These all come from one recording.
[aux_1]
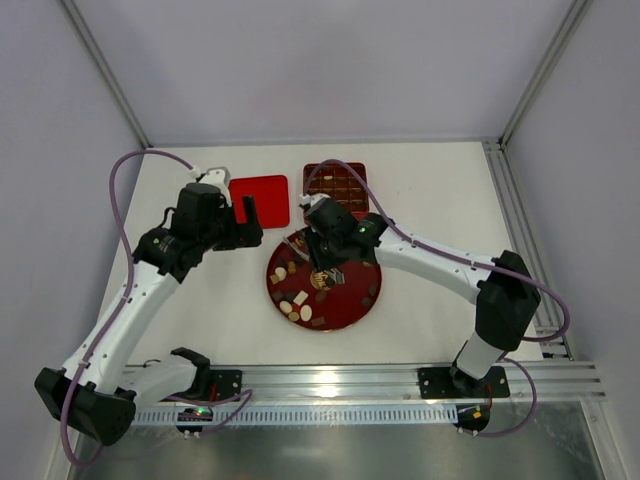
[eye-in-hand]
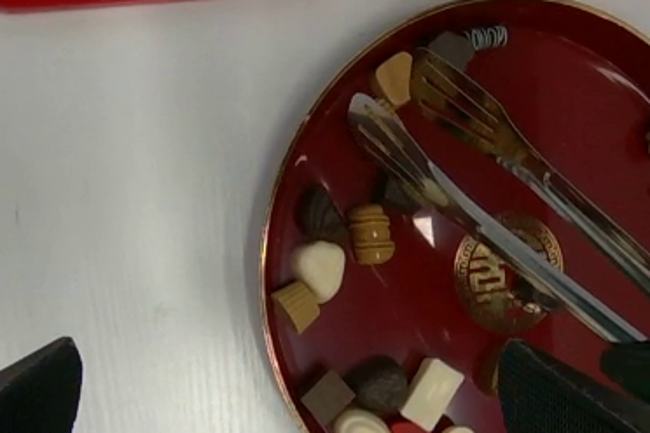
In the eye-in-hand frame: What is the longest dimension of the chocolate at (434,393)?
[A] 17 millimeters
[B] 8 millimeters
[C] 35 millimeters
C

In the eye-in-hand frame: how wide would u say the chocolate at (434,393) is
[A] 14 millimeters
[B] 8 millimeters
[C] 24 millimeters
C

